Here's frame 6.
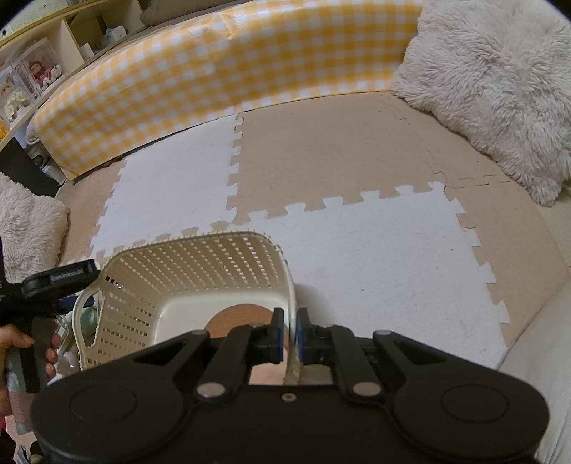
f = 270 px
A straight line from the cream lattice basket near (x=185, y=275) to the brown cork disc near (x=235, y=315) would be 61 millimeters long.
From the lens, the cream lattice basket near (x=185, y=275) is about 229 millimeters away.
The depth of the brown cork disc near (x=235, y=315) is 245 millimeters.
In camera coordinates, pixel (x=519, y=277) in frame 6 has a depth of 219 millimeters.
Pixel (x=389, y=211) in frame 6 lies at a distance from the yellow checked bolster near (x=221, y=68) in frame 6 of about 380 millimeters.
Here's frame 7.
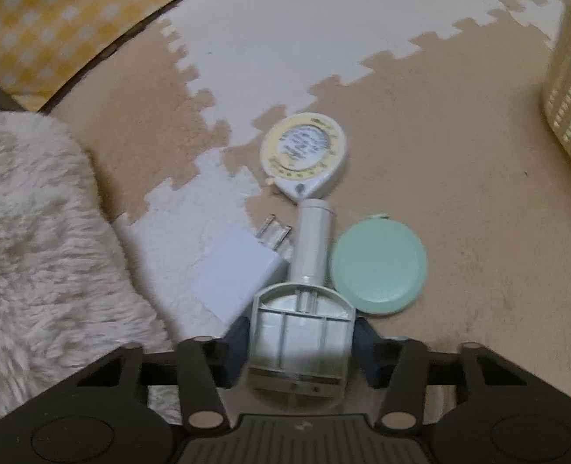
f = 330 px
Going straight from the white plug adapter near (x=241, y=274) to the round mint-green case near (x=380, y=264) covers 71 millimeters.
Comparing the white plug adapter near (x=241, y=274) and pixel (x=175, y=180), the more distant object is pixel (x=175, y=180).
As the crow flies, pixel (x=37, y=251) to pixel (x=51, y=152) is 86 millimeters.
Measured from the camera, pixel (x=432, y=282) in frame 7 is 159 millimeters away.
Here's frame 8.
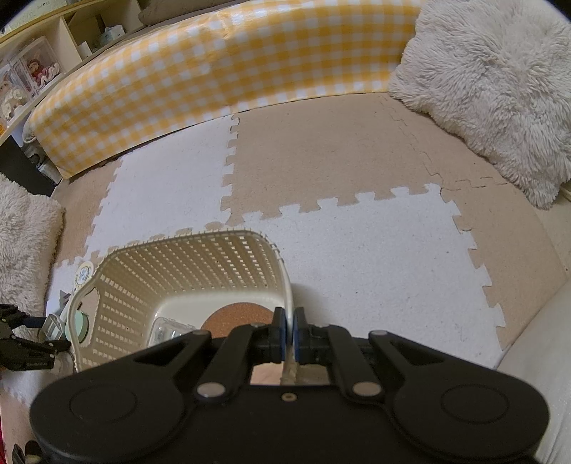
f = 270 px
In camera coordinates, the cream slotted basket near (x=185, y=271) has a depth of 222 millimeters.
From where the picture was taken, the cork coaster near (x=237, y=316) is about 251 millimeters away.
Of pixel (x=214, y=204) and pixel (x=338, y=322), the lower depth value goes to pixel (x=338, y=322).
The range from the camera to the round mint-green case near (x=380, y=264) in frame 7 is 159 millimeters.
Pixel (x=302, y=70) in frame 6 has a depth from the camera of 421 millimeters.
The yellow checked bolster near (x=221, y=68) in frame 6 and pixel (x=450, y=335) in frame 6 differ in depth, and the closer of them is pixel (x=450, y=335) in frame 6.
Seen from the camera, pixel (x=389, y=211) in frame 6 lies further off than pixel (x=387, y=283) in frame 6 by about 44 millimeters.
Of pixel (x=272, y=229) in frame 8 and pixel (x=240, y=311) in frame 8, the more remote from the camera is pixel (x=272, y=229) in frame 8.
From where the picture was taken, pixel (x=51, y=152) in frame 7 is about 174 millimeters away.
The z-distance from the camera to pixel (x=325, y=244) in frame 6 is 293 millimeters.
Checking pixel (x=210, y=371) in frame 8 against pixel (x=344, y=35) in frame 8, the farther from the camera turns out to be pixel (x=344, y=35) in frame 8.
